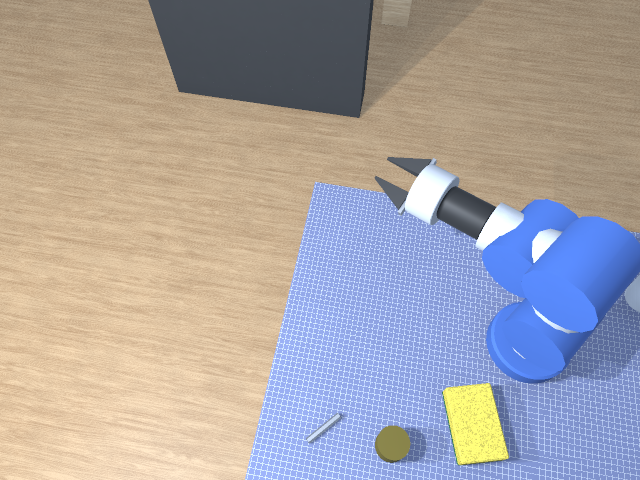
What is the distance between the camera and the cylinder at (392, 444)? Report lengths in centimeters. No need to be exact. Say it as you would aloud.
seventy-five centimetres
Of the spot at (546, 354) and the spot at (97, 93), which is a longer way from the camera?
the spot at (97, 93)
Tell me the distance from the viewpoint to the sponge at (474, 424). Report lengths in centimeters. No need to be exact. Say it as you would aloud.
seventy-seven centimetres
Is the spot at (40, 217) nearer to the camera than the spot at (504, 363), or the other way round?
the spot at (504, 363)
